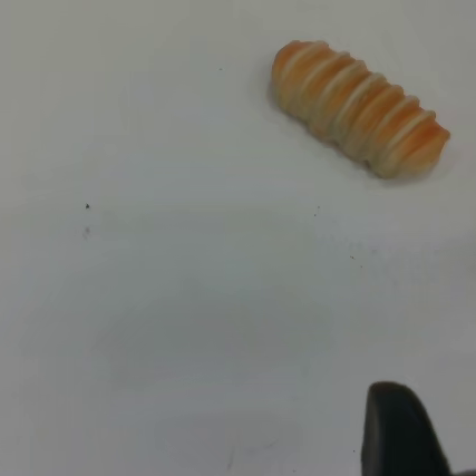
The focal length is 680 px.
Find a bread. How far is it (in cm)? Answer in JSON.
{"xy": [359, 108], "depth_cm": 49.5}
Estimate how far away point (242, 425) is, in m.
0.43
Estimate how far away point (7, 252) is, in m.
0.48
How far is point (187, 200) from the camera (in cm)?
50.2
